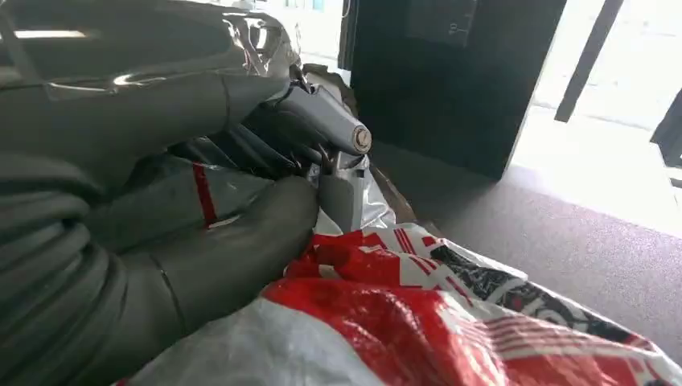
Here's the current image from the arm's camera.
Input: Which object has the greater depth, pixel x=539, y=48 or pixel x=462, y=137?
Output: pixel x=462, y=137
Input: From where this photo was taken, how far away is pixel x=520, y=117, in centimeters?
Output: 27.3
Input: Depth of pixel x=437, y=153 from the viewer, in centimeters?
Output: 31.8
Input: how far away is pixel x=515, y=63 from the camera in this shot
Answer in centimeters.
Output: 26.0
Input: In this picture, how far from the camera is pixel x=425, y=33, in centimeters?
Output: 28.0
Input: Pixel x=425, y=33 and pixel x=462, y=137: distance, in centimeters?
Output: 9.1
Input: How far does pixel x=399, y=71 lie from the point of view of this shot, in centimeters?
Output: 30.4
